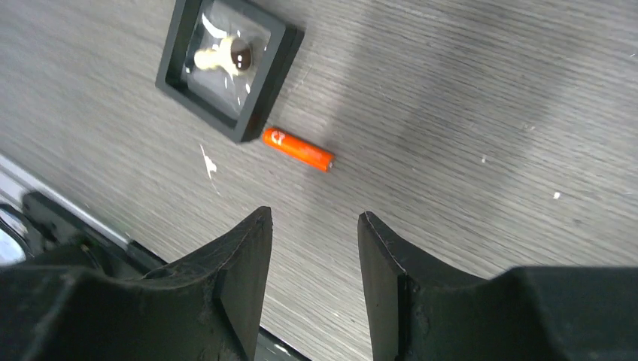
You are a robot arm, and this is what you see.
1. For this image, determine the depth of the black display box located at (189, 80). Report lengths in centimeters. Format: JSON
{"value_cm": 19.9}
2. Question for the scene: gripper goes 6 cm ahead in its facing direction — is the orange battery still beyond it? Format: JSON
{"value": false}
3. State the lateral offset of the black display box with respect to the gripper tips. Report lengths in centimeters. Format: JSON Count left as positive.
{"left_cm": 7.8}
4. Looking at the image, how far left or right of the fingertips is the orange battery? Report lengths in centimeters. Format: JSON Use signs: + is left.
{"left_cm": 0.9}
